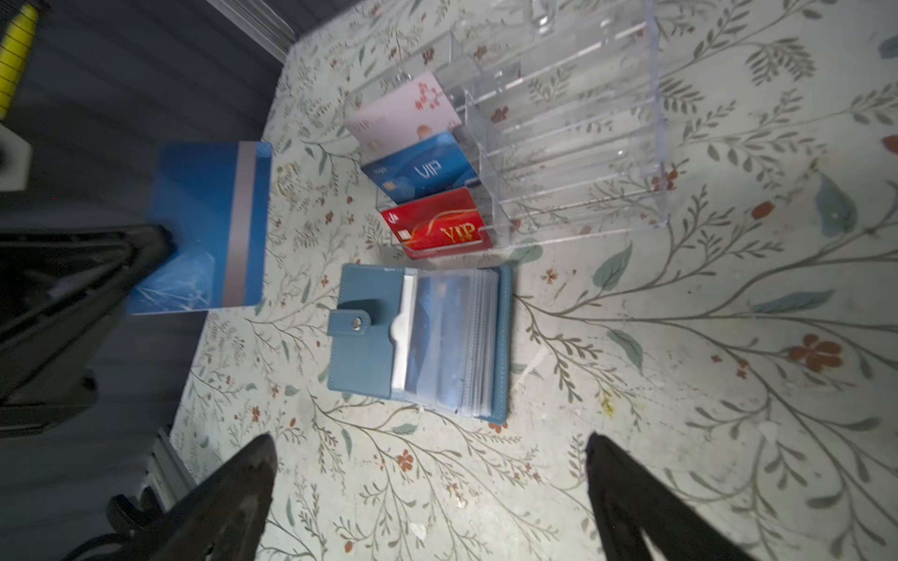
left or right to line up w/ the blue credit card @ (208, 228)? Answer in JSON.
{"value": "left"}

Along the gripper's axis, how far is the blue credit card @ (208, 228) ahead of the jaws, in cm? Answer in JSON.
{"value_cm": 8.3}

